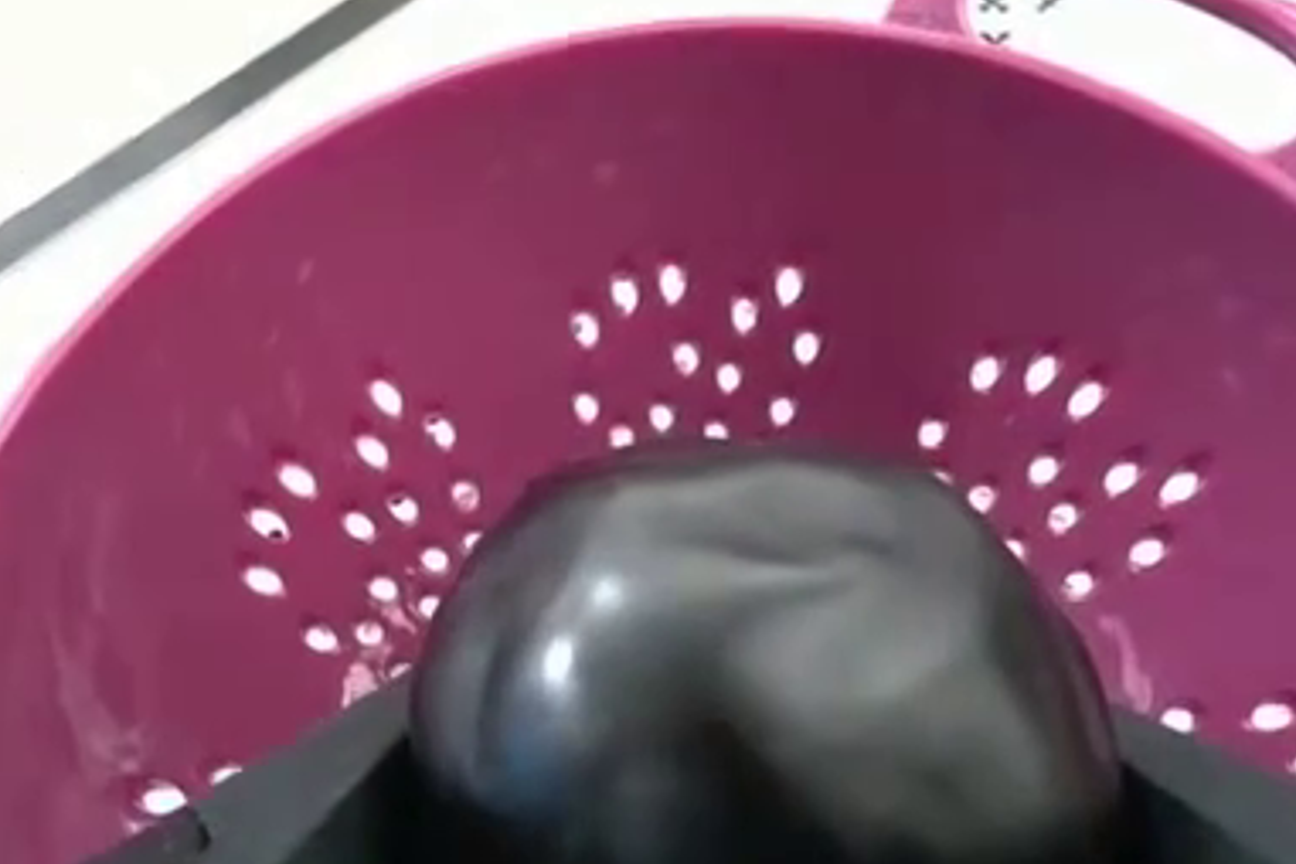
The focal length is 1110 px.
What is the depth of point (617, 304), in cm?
15.0
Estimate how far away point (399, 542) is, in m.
0.151
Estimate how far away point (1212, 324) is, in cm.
12.2
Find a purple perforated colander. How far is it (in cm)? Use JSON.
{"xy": [746, 229], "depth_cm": 14.2}
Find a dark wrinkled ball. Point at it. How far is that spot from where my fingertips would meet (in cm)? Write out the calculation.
Where the fingertips would meet: at (734, 717), depth ≈ 11.0 cm
Dark wrinkled ball: at (770, 773), depth ≈ 7.2 cm
Ahead = object depth - fingertip depth = 7.2 - 11.0 = -3.8 cm
Right of the fingertips ≈ -0.1 cm
Down from the fingertips ≈ -0.3 cm
Straight-line distance = sqrt(ahead^2 + right^2 + down^2) = sqrt((-3.8)^2 + (-0.1)^2 + (-0.3)^2) = 3.8 cm
